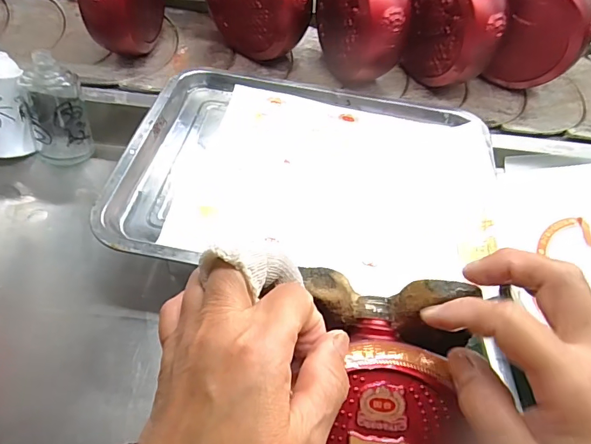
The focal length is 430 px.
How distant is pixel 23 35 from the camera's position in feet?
1.868

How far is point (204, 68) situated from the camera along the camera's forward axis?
0.491 m

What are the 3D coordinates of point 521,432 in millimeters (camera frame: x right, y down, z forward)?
(96, 90, 186)

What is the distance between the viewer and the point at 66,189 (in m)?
0.491

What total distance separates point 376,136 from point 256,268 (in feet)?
0.978

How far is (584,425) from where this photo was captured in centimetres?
17.0

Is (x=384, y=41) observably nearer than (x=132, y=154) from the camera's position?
No

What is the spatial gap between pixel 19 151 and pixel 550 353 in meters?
0.509

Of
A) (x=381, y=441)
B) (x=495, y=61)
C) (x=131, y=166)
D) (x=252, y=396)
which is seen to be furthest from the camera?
(x=495, y=61)

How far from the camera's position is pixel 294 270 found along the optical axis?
0.234 m

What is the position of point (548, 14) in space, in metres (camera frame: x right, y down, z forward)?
(0.284, -0.233, 0.492)

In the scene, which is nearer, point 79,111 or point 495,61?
point 79,111

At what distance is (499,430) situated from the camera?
0.189 meters

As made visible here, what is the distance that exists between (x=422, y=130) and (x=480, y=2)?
0.477 feet

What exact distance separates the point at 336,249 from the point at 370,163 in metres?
0.116

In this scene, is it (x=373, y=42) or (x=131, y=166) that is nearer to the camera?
(x=131, y=166)

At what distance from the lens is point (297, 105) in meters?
0.485

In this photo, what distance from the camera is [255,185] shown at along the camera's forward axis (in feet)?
1.361

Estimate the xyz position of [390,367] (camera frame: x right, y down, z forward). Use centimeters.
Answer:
(4.9, 7.5, 22.4)

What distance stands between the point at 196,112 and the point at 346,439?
0.360 m

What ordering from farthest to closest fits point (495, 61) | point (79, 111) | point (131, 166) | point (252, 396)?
point (495, 61), point (79, 111), point (131, 166), point (252, 396)

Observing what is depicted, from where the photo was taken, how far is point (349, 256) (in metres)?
0.368

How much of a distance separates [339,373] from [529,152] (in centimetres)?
41.4
